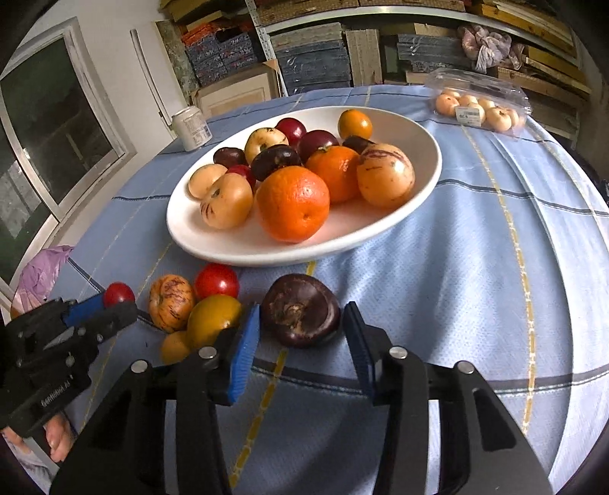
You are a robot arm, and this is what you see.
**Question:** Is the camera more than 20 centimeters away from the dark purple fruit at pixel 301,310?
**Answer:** No

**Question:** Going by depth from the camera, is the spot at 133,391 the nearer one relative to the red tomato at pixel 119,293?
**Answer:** Yes

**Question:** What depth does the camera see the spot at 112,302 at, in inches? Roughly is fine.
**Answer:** It's about 5 inches away.

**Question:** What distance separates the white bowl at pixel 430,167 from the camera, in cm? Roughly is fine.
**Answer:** About 14 centimeters.

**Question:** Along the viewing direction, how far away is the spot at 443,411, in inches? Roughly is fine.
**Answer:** 2 inches from the camera.

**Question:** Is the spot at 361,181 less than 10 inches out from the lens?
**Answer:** Yes

